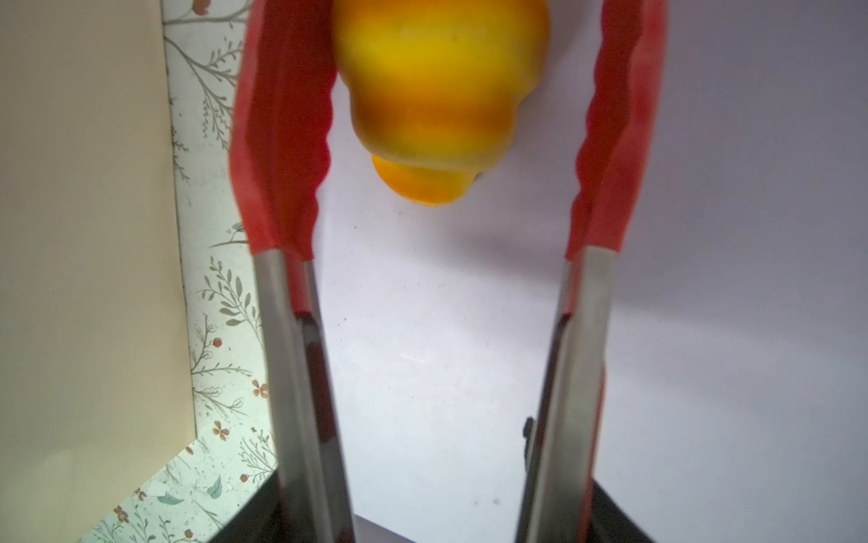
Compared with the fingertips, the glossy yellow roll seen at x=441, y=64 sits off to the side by 0.4 cm right.
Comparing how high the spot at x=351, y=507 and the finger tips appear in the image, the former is lower.
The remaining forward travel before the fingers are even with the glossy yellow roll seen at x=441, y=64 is 3.2 cm.
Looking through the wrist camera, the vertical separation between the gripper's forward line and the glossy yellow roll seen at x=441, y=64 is 9.5 cm up.
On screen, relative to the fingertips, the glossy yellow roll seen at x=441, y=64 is higher.
